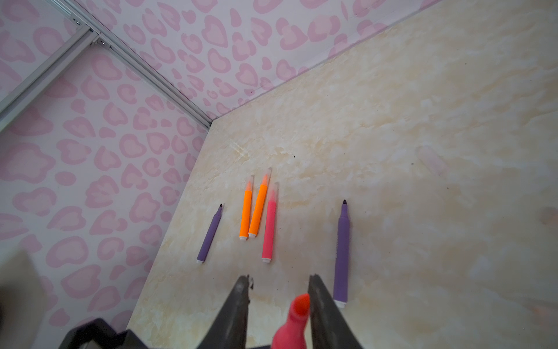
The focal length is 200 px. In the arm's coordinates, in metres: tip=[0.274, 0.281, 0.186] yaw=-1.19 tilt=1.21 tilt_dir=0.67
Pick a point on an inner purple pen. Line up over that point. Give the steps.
Inner purple pen: at (342, 251)
Where the gripper would land: (376, 310)
Gap right in the image: about -0.019 m
Gap up in the image: about 0.059 m
Image right, in the arm's axes = (cos(yaw), sin(yaw)) = (cos(-1.19), sin(-1.19)) = (0.372, -0.928)
Image up, in the arm's axes = (-sin(yaw), cos(yaw)) = (0.928, 0.372)
Move = gap right * image right + gap up * image up = -0.019 * (0.372, -0.928) + 0.059 * (0.928, 0.372) = (0.048, 0.040) m
New position = tip + move = (0.274, 0.281) + (0.048, 0.040) = (0.322, 0.321) m
Distance to move = sqrt(0.048^2 + 0.040^2) = 0.062 m
Lined up to begin with (within 0.02 m)? 0.062 >= 0.02, so no
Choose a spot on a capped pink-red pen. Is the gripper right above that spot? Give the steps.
Capped pink-red pen: at (269, 229)
Where the gripper would land: (376, 310)
Gap right in the image: about -0.136 m
Gap up in the image: about 0.114 m
Image right, in the arm's axes = (cos(yaw), sin(yaw)) = (cos(-1.19), sin(-1.19)) = (0.372, -0.928)
Image up, in the arm's axes = (-sin(yaw), cos(yaw)) = (0.928, 0.372)
Move = gap right * image right + gap up * image up = -0.136 * (0.372, -0.928) + 0.114 * (0.928, 0.372) = (0.055, 0.169) m
New position = tip + move = (0.274, 0.281) + (0.055, 0.169) = (0.329, 0.450) m
Distance to move = sqrt(0.055^2 + 0.169^2) = 0.178 m
Lined up (within 0.02 m)? 0.178 >= 0.02, so no
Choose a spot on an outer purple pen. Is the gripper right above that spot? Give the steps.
Outer purple pen: at (209, 233)
Where the gripper would land: (376, 310)
Gap right in the image: about -0.302 m
Gap up in the image: about 0.146 m
Image right, in the arm's axes = (cos(yaw), sin(yaw)) = (cos(-1.19), sin(-1.19)) = (0.372, -0.928)
Image up, in the arm's axes = (-sin(yaw), cos(yaw)) = (0.928, 0.372)
Move = gap right * image right + gap up * image up = -0.302 * (0.372, -0.928) + 0.146 * (0.928, 0.372) = (0.023, 0.335) m
New position = tip + move = (0.274, 0.281) + (0.023, 0.335) = (0.297, 0.616) m
Distance to move = sqrt(0.023^2 + 0.335^2) = 0.336 m
Lined up (within 0.02 m)? 0.336 >= 0.02, so no
